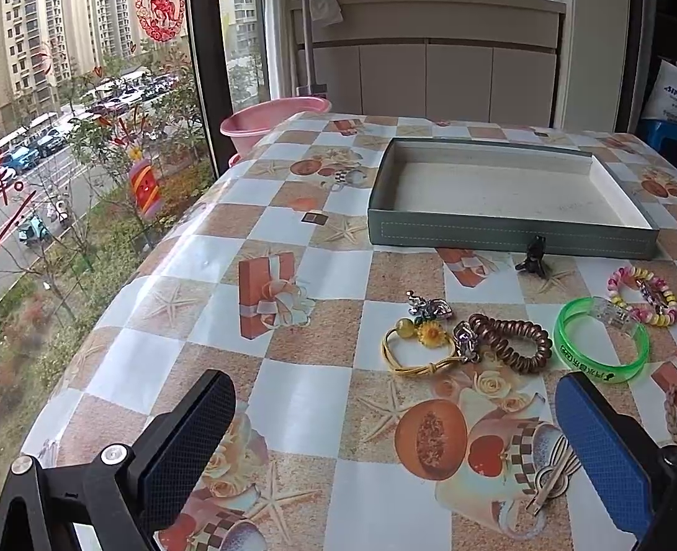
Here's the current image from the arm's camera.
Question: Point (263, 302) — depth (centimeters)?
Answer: 30.3 cm.

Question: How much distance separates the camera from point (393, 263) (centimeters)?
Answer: 33.4 cm.

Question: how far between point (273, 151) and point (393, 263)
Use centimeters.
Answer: 32.1 cm.

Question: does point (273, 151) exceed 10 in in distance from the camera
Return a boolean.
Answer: True

